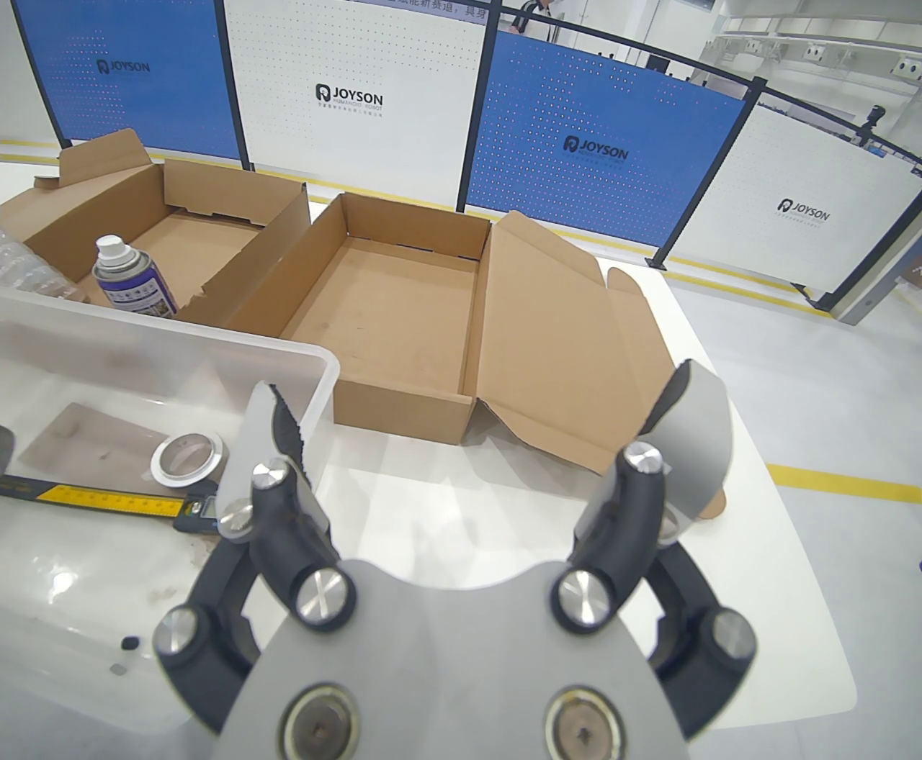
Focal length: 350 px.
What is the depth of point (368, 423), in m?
0.301
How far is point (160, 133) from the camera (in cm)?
217.8
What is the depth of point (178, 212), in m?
0.480
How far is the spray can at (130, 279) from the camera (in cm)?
26.1
